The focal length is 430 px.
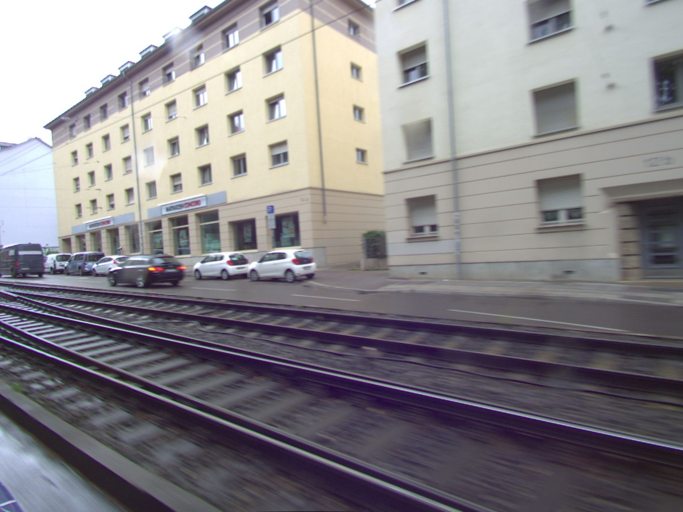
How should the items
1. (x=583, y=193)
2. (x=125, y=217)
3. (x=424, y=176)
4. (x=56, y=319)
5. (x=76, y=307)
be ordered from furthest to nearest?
(x=125, y=217)
(x=424, y=176)
(x=583, y=193)
(x=76, y=307)
(x=56, y=319)

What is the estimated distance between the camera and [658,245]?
13.4 meters

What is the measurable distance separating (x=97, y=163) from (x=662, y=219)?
43.3 metres

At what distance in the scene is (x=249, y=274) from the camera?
20.9 metres

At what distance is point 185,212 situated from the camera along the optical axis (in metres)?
31.6

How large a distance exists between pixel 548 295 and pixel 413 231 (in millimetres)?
6747

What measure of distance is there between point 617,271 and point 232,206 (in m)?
21.9

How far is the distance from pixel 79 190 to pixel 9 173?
3364 cm

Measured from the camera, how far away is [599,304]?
11113 millimetres

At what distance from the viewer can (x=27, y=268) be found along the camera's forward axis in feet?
97.8

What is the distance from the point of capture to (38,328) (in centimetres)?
899

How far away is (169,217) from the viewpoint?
1297 inches

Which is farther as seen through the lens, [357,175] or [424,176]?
[357,175]

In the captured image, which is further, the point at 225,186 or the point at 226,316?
the point at 225,186

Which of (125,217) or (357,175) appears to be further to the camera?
(125,217)

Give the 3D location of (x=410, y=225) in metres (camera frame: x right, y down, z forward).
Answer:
(2.79, -1.22, 17.72)

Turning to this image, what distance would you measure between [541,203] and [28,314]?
15837 mm

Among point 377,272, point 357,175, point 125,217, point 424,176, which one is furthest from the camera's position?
point 125,217

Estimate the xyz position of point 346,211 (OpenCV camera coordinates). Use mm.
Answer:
(280, -2708, 27033)

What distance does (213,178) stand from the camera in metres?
29.4

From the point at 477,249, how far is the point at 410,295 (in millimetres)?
3471

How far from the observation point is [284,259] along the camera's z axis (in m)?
19.5

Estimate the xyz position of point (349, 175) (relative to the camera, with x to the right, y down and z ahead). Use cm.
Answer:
(47, -504, 2755)
